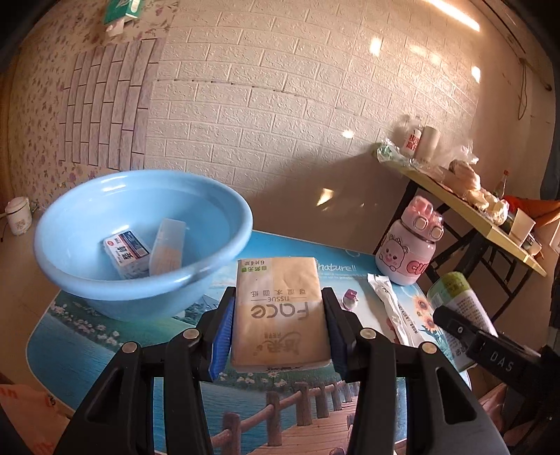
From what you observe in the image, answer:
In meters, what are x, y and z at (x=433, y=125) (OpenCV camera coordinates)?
(0.658, -0.480, 0.653)

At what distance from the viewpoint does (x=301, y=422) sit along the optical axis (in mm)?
137

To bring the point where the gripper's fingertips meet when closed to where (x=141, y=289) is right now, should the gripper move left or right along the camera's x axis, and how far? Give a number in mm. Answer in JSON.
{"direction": "left", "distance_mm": 85}

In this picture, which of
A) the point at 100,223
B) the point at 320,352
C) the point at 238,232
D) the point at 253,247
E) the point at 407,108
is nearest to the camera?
the point at 320,352

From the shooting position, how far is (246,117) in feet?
2.19

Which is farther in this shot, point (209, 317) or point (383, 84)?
point (383, 84)

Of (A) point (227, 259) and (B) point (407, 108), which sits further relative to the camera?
(B) point (407, 108)

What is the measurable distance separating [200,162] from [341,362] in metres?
0.82

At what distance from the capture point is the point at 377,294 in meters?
0.31

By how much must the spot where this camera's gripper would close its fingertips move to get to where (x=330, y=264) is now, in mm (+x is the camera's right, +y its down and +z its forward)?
(90, 13, 236)

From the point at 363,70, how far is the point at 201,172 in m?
0.73

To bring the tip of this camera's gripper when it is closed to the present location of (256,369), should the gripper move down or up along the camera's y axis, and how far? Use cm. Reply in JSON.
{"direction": "down", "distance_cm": 2.5}

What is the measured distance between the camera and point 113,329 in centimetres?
15.7

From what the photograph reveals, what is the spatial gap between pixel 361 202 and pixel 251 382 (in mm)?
833

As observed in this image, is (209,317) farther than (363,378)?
Yes

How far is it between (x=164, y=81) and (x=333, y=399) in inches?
38.00

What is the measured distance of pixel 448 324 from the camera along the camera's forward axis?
0.14 metres

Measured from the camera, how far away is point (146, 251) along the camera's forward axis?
23.2cm

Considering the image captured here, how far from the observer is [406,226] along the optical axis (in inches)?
13.41

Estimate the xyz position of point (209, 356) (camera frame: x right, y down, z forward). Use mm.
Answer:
(-26, 43, 67)

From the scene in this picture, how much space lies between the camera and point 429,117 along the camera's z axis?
0.63 metres

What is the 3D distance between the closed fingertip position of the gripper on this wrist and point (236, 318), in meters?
0.04

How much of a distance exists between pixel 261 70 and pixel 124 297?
2.522 feet

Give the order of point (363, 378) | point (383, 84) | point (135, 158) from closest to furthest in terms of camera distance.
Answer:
point (363, 378) < point (383, 84) < point (135, 158)

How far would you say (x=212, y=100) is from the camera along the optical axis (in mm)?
626

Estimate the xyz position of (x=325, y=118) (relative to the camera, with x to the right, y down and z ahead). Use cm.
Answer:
(16.5, -42.7, 67.4)

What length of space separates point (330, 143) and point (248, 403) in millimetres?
791
